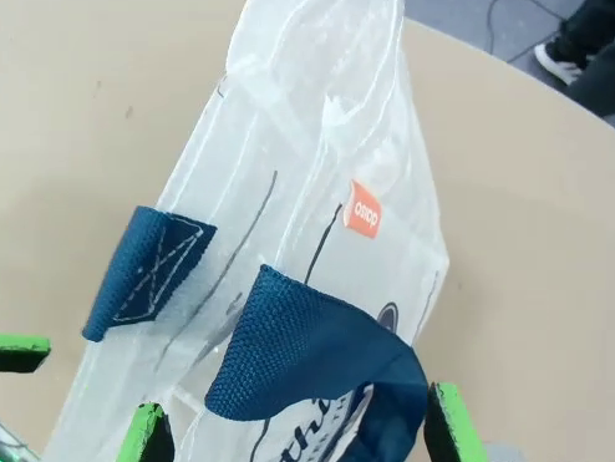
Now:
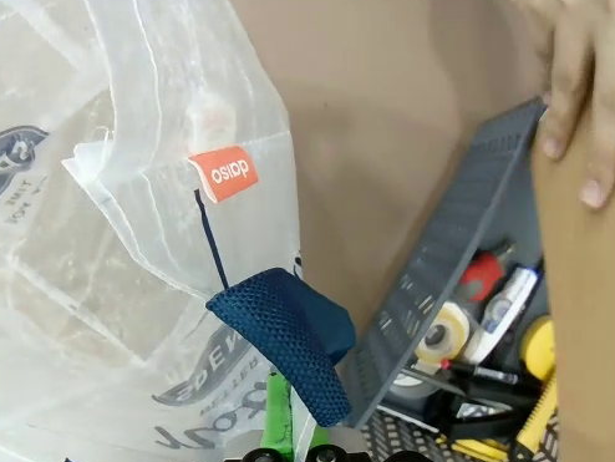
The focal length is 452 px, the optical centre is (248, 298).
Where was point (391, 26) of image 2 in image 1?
[507, 208]
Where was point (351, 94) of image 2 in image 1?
[468, 280]
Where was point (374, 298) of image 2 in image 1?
out of view
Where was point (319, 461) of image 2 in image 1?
on the gripper
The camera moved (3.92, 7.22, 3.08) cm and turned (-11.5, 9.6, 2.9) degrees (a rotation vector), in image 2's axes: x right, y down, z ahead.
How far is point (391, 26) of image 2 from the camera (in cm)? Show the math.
In image 1: (507, 208)
Lens distortion: too large to triangulate
Depth by eye: about 32.2 cm
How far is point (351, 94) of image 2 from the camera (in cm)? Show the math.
In image 1: (468, 280)
Lens distortion: too large to triangulate
Depth by eye: about 34.1 cm
